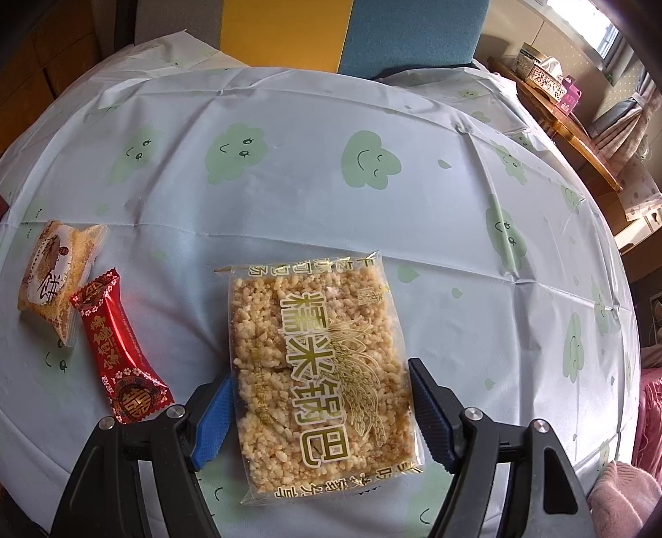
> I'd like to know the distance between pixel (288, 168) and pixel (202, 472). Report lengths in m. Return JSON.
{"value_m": 0.184}
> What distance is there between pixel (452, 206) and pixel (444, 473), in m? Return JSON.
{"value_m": 0.175}
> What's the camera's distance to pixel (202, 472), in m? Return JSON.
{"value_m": 0.081}
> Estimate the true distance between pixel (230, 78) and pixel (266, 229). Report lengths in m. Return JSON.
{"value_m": 0.216}
